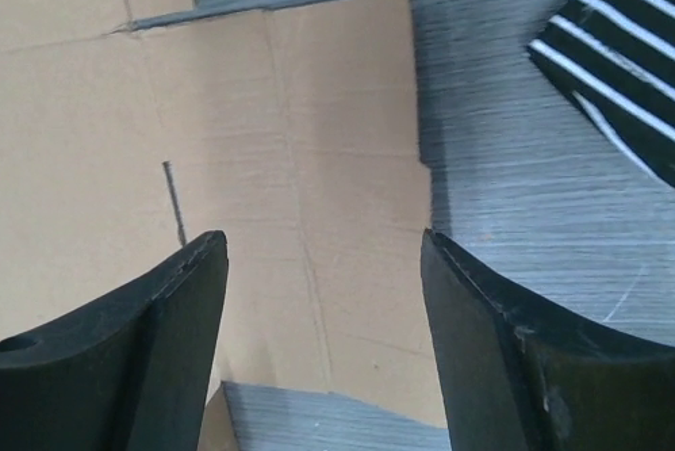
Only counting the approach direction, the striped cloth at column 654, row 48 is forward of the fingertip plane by 0.050 meters.
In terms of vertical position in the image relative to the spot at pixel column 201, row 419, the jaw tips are further up.
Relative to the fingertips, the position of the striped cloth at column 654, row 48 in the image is higher.
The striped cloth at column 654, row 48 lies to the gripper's right.
